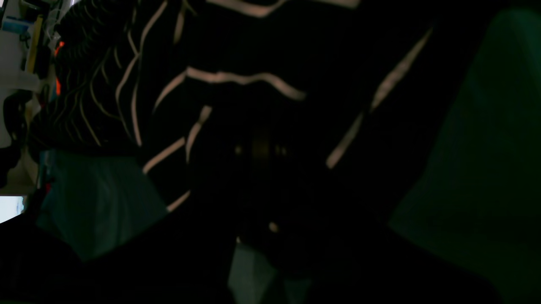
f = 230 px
<question>checking depth order, the point at (61, 217) or the point at (49, 160) nearer the camera? Answer in JSON.</question>
<answer>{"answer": "point at (61, 217)"}</answer>
<question>Can you measure the point at (54, 156) to the point at (86, 245) (cm)? Answer in JSON.</question>
<answer>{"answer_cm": 21.7}</answer>
<question>Depth reading at the point at (62, 164) (cm)? Answer in JSON.</question>
<answer>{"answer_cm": 38.9}</answer>
<question>closest to cam between the point at (54, 156) and the point at (86, 245)? Answer in JSON.</question>
<answer>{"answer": "point at (86, 245)"}</answer>
<question>Is the point at (75, 221) at less than 60 centimeters from the camera? Answer in JSON.</question>
<answer>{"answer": true}</answer>
<question>what depth is the point at (88, 211) at
Answer in cm. Answer in JSON.</question>
<answer>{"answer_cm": 31.0}</answer>
